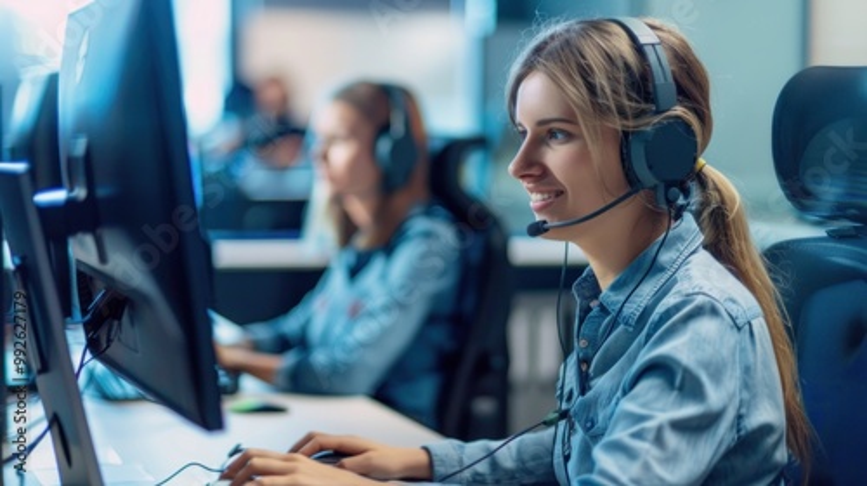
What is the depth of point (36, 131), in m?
2.581
